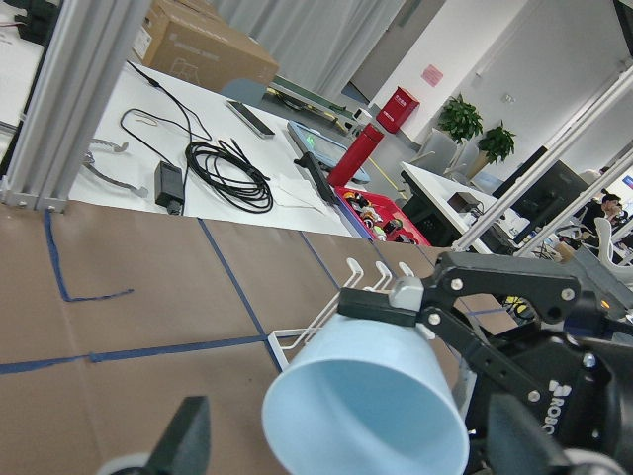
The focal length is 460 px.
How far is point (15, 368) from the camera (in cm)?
41.3
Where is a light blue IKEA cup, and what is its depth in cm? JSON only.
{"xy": [361, 403], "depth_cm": 22.6}
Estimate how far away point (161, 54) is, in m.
2.681
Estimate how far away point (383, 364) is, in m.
0.187
